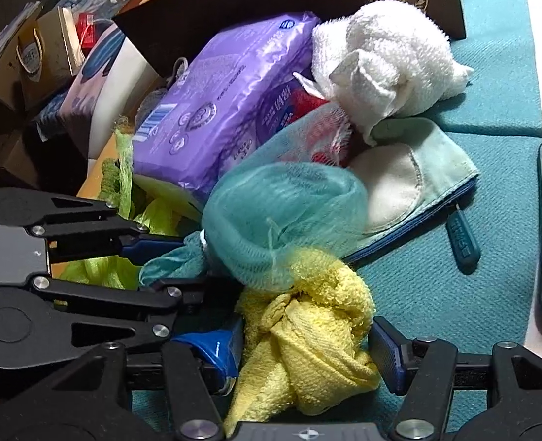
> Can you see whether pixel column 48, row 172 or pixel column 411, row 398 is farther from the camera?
Pixel column 48, row 172.
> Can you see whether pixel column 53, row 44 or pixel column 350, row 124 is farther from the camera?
Pixel column 53, row 44.
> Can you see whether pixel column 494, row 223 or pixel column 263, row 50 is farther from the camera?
Pixel column 263, row 50.
